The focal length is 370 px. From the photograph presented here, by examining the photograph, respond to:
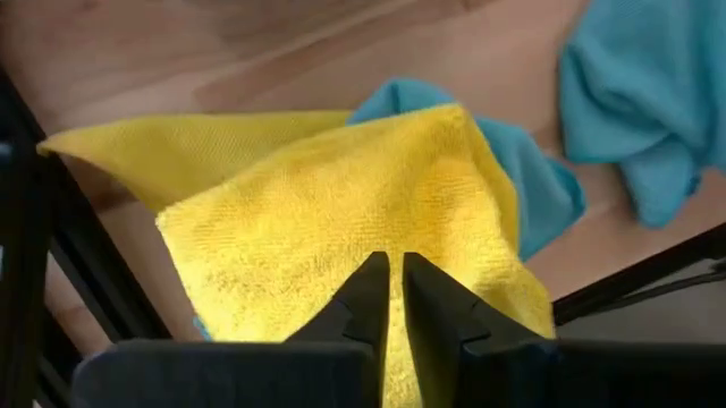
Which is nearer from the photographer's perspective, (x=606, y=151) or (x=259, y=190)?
(x=259, y=190)

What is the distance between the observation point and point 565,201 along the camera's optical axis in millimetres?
242

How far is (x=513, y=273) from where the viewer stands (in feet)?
0.425

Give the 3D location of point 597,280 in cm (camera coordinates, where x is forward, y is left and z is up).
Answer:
(28.1, -17.8, -5.6)

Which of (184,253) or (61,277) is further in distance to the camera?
(61,277)

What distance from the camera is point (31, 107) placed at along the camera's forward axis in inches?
7.87

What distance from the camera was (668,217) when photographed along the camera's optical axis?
253mm

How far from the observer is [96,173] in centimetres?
21.0

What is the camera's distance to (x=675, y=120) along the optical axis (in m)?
0.220

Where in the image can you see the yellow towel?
[330, 204]

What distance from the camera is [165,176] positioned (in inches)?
8.17

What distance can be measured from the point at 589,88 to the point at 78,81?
30.0 centimetres

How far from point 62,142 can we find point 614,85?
311 millimetres

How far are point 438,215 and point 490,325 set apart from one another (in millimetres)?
87

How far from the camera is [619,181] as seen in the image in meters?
0.263

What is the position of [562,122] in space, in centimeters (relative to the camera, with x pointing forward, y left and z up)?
(24.5, -13.2, 5.7)

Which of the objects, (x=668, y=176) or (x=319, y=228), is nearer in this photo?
(x=319, y=228)

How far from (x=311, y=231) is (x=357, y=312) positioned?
0.079 metres
